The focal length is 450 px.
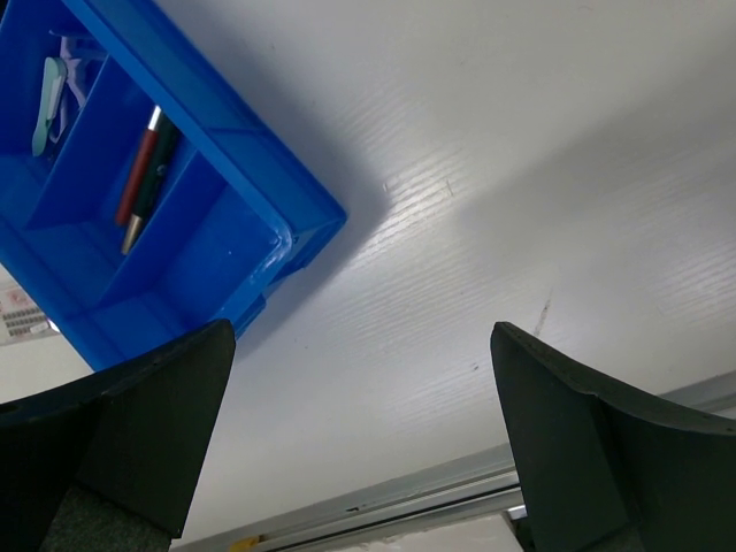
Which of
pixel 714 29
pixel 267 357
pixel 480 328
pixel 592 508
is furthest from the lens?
pixel 267 357

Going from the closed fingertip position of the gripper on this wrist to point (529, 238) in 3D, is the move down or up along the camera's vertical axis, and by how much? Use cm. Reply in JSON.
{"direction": "up", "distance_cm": 4.0}

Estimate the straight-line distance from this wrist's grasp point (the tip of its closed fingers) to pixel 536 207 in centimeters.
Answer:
16.8

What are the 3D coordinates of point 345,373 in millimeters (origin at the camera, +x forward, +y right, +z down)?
(347, -25, 77)

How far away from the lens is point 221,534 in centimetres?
44.9

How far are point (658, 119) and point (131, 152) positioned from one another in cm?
36.6

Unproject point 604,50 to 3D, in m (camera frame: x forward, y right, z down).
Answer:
(0.239, 0.121, -0.119)

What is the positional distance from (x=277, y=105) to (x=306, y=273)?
120mm

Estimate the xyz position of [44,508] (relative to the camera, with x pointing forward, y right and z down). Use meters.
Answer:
(0.070, -0.052, 0.037)

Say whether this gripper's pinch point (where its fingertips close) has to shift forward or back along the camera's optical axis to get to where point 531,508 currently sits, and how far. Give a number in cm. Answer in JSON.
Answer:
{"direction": "back", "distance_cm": 4.1}

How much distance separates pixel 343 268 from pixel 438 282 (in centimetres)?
7.0

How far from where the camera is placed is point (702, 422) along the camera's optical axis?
0.065 metres

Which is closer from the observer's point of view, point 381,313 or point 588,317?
point 588,317

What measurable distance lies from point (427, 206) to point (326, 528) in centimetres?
29.9

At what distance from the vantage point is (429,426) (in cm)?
33.4

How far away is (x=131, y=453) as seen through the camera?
0.093m

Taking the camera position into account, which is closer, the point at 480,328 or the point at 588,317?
the point at 588,317

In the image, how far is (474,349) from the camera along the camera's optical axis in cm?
30.6

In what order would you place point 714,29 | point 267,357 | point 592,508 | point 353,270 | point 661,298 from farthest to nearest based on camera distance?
point 267,357, point 353,270, point 661,298, point 714,29, point 592,508

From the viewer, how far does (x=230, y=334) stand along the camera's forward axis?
0.151 metres

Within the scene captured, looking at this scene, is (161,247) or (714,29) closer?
(714,29)

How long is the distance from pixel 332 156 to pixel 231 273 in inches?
4.99

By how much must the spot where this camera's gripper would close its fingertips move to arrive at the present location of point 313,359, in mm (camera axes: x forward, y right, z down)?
(205, -45, 49)

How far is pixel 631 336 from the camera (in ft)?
0.886

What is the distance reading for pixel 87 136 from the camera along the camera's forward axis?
12.27 inches

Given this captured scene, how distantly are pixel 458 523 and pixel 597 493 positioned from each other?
0.306 m

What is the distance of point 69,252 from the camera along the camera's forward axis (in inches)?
14.18
